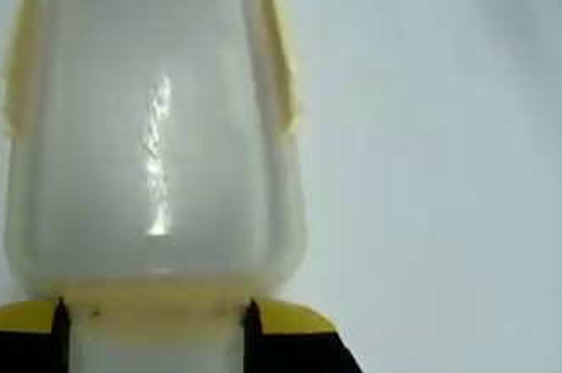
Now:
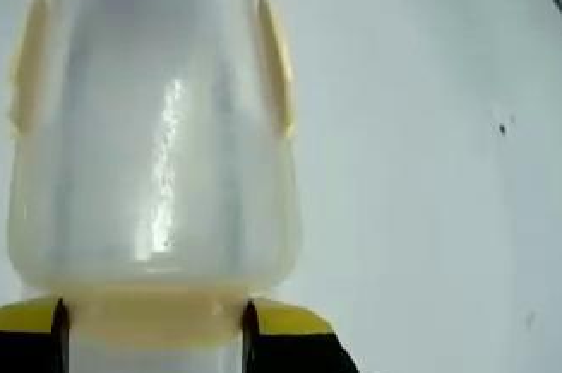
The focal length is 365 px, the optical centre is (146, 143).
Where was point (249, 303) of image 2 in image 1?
on the gripper
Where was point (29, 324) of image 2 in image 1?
on the gripper
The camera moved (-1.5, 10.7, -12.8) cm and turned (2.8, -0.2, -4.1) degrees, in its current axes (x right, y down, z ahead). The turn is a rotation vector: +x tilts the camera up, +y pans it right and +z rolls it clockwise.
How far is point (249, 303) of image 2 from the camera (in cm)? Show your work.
In image 1: it moves with the camera, so can't triangulate
Estimated depth ≈ 10.5 cm
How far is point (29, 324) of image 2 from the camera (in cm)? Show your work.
In image 1: it moves with the camera, so can't triangulate
Estimated depth ≈ 8.8 cm
